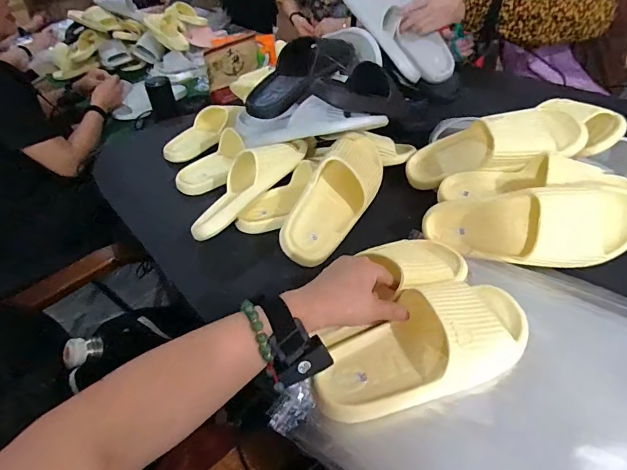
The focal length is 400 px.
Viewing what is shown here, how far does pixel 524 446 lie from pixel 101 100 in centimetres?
131.6

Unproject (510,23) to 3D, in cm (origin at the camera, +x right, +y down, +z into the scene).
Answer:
(40.6, -43.8, 83.2)

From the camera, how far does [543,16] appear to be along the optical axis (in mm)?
817

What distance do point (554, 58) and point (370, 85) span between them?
2.137 ft

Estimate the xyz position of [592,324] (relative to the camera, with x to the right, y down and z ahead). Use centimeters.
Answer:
(31.1, 9.9, 47.2)

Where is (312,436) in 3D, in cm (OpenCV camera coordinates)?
(-0.2, 20.6, 42.2)

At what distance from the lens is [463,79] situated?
1112mm

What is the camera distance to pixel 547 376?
17.37 inches

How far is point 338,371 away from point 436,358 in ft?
0.351

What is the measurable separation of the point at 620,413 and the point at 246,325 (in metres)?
0.368

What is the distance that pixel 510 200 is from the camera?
22.10 inches

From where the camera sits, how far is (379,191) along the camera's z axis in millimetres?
688

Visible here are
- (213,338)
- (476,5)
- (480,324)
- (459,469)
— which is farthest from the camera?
(476,5)

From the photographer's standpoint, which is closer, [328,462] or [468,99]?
[328,462]

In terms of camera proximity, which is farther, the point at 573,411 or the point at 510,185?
the point at 510,185

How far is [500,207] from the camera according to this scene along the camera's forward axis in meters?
0.565

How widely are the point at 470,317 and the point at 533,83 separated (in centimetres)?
93.7

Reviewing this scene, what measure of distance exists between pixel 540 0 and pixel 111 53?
4.836 ft

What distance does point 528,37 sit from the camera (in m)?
0.836

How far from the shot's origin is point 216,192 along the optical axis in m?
0.759

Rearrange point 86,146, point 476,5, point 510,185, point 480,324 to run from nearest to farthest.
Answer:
point 480,324
point 510,185
point 476,5
point 86,146

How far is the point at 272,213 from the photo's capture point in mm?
679

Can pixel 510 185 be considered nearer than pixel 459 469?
No
